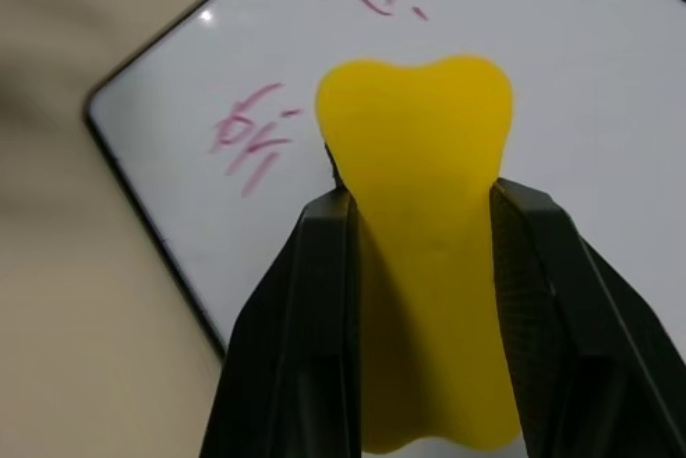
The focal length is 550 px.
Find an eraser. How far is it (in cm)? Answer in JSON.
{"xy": [420, 239], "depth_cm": 9.3}
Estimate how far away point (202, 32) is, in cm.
22.9
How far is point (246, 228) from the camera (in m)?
0.188
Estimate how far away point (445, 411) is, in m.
0.086
